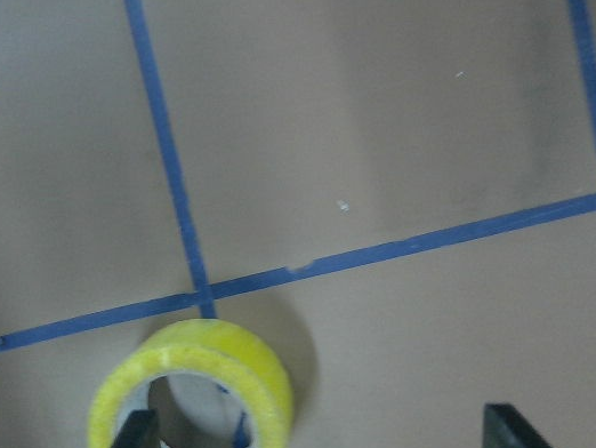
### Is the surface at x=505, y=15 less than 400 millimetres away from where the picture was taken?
yes

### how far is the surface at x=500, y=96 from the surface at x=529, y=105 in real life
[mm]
~18 millimetres

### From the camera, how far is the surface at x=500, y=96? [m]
~0.32 metres

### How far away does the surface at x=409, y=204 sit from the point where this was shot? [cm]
~33 centimetres

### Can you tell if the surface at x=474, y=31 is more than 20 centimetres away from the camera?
yes

